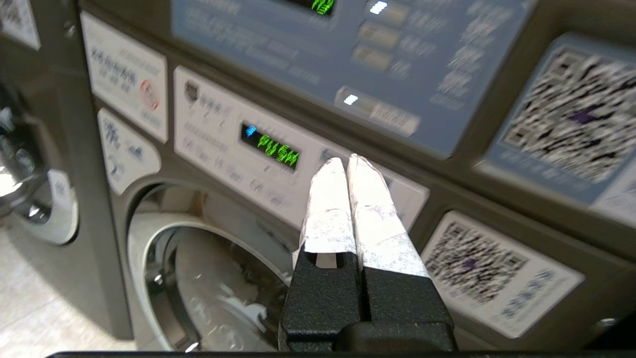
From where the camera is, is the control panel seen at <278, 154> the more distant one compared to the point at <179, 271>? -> No.
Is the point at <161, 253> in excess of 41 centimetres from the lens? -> Yes.
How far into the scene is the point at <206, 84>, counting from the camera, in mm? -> 322 millimetres.
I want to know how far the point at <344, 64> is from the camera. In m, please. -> 0.239 metres.
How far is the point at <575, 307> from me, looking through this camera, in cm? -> 24.8 centimetres.
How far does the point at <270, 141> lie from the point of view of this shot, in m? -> 0.311 metres.
